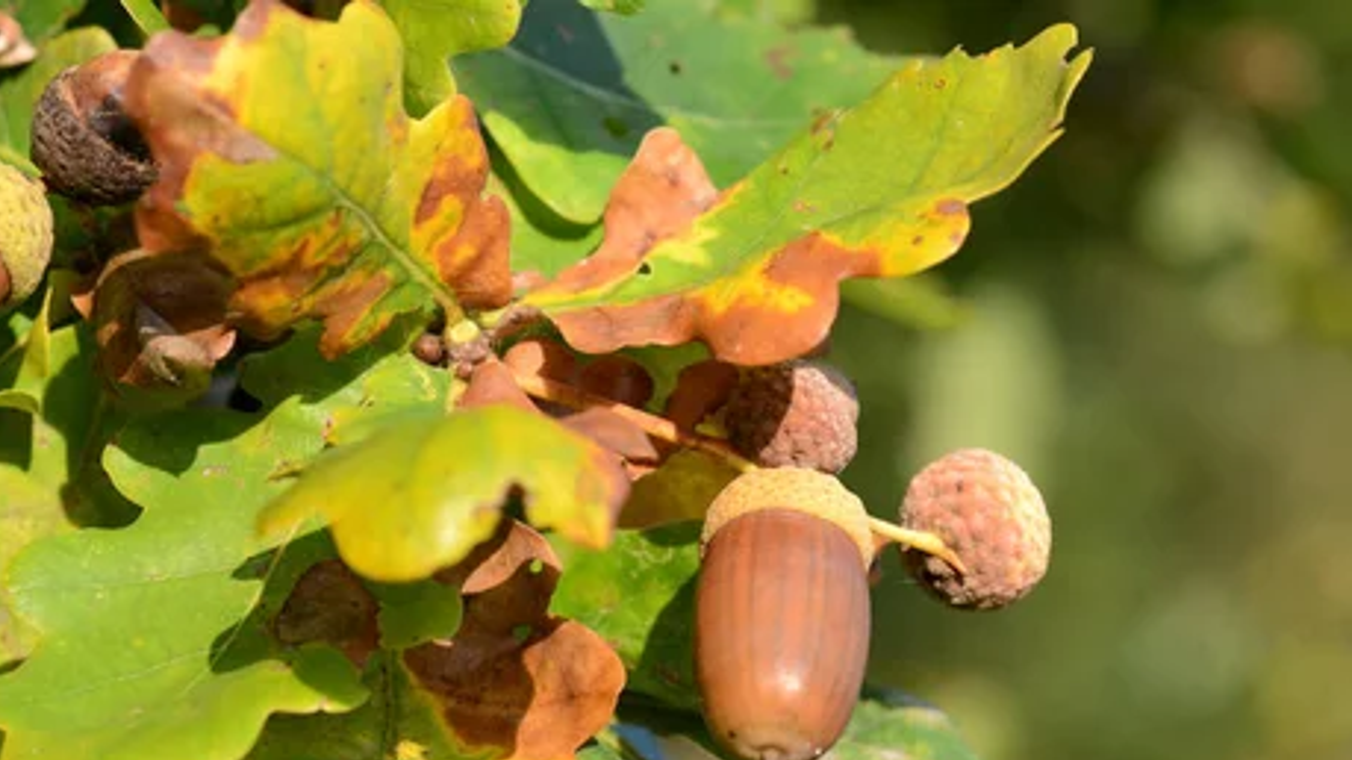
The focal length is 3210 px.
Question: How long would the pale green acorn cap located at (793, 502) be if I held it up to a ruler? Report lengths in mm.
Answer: 14 mm

